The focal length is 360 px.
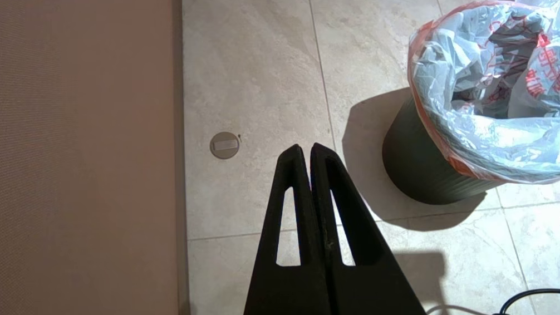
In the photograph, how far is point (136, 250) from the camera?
425 millimetres

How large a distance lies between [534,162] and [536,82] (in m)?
0.17

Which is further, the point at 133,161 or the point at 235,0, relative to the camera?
the point at 235,0

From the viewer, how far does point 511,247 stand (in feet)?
2.19

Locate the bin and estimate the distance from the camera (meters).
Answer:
[418, 163], 0.578 meters

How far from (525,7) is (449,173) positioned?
251mm

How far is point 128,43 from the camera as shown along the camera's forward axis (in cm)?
49.2

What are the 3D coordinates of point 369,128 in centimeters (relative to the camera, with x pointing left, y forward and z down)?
(-18.6, 76.2, -6.0)

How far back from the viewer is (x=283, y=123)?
0.76m

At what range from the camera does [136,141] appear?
18.59 inches

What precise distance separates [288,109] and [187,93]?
218 mm

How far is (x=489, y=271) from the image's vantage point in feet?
2.13

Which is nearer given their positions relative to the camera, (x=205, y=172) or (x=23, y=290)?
(x=23, y=290)

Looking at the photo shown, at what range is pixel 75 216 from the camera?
322mm

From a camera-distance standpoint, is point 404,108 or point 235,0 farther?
point 235,0

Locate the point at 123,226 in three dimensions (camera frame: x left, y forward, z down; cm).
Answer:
(17.8, 40.3, 7.8)

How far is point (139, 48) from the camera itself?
0.53 m

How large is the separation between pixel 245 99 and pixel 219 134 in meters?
0.10
